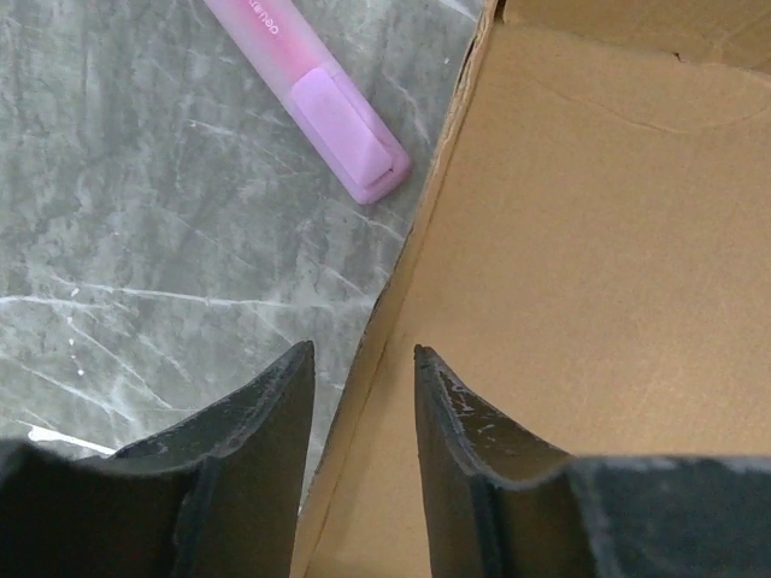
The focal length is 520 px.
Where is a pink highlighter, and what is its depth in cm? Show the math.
Pixel: (275, 36)
Edges: (284, 106), (339, 64)
Span in pixels = √((339 - 284)² + (106 - 64)²) = 69 px
True span ≈ 2.3 cm
Distance = focal length × true span / span in pixels = 520 × 2.3 / 69 = 17.3 cm
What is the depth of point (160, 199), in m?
0.20
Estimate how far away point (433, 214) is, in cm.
18.4
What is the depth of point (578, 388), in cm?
18.7
